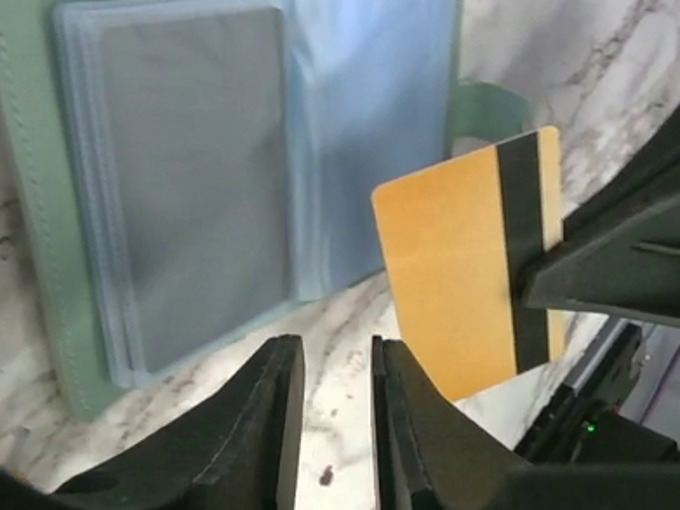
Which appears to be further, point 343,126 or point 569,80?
point 569,80

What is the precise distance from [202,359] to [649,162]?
148 mm

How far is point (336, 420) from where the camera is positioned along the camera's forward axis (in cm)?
26.6

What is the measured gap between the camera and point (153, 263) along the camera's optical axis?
16.7 centimetres

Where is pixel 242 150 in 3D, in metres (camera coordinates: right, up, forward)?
(-0.025, 0.027, 0.176)

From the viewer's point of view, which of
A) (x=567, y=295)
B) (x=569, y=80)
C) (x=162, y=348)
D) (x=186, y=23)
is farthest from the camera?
(x=569, y=80)

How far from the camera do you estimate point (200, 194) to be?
17.0 cm

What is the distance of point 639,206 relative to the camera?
194mm

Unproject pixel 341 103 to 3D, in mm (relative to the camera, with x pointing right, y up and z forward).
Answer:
(1, 44, 200)

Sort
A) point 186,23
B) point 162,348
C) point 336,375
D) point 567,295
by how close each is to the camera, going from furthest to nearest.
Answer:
point 336,375 > point 567,295 > point 162,348 > point 186,23

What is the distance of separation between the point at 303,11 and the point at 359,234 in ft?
0.242

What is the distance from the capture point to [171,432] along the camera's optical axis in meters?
0.094

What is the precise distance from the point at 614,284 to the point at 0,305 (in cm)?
16.8

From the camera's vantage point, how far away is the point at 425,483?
0.073 m

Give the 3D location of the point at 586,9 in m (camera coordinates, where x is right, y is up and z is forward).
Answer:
(0.115, 0.114, 0.313)

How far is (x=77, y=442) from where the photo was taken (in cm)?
18.2

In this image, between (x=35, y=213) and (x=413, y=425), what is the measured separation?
0.329 feet

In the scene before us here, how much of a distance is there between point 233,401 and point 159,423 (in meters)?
0.105

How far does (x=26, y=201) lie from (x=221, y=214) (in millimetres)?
47

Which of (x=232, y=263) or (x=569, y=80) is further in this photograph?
(x=569, y=80)

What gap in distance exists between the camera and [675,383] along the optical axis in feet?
2.196

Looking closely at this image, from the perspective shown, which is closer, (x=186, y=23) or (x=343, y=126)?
(x=186, y=23)

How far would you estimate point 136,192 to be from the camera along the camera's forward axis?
0.521ft
